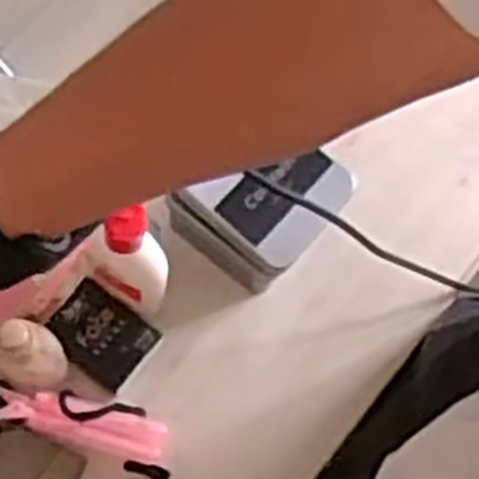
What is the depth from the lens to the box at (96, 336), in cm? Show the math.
Opposite edges: (62, 304), (137, 367)
Physical size across the line of sight ≈ 6.2 cm
Size in pixels = √((137 - 62)² + (367 - 304)²) = 98 px
Focal length ≈ 1000 px
Distance from the camera = focal length · physical size / size in pixels = 1000 · 6.2 / 98 = 63.3 cm
